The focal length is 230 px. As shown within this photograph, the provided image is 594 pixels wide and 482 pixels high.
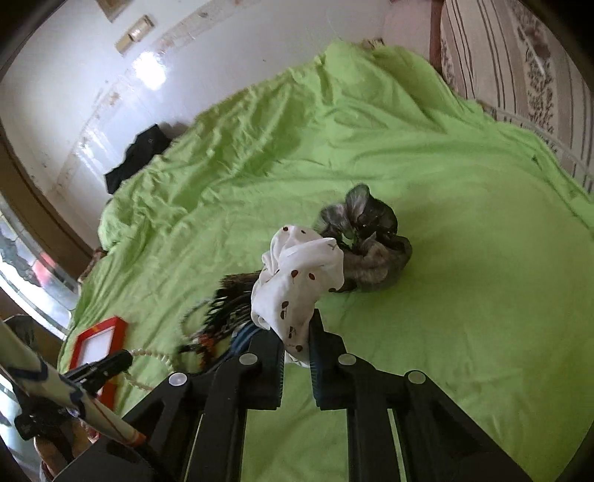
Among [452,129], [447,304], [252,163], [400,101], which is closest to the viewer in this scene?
[447,304]

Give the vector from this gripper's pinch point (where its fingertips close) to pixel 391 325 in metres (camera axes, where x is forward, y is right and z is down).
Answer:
(0.037, 0.078, 0.020)

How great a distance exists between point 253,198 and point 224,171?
0.110 m

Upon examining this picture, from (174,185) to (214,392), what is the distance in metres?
0.546

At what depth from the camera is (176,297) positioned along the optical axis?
0.331 m

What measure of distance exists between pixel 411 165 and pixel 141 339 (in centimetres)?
49.5

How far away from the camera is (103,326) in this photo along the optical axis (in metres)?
0.370

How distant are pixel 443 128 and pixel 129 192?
2.701 feet

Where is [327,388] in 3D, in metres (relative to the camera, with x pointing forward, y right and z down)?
(0.069, 0.012, 0.046)

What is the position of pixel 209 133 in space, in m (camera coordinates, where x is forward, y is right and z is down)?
(0.433, -0.187, -0.275)

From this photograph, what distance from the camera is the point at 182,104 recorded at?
1.953 ft

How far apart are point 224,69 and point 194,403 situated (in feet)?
2.685

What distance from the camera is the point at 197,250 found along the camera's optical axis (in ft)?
1.296

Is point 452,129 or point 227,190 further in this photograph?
point 227,190

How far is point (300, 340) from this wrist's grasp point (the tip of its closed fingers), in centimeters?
2.5

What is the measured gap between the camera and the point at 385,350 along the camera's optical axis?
0.513ft

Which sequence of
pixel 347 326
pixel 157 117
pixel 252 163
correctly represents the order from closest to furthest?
1. pixel 347 326
2. pixel 252 163
3. pixel 157 117

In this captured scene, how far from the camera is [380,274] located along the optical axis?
0.530 feet

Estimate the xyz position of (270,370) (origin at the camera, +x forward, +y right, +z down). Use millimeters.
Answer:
(78, -9, 43)

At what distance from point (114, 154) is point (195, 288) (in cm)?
88.3

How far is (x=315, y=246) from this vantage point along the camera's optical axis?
4.39 inches

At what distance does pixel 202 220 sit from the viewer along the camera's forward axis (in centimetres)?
45.0

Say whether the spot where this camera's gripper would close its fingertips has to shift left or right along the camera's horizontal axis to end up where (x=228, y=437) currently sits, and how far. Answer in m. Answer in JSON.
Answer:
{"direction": "left", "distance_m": 0.018}

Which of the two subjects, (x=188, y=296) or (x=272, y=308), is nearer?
(x=272, y=308)

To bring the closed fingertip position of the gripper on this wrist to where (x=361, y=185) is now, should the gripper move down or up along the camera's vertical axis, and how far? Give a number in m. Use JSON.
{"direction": "up", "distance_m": 0.102}

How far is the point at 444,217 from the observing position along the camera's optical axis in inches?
7.66

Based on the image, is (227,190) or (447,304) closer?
(447,304)
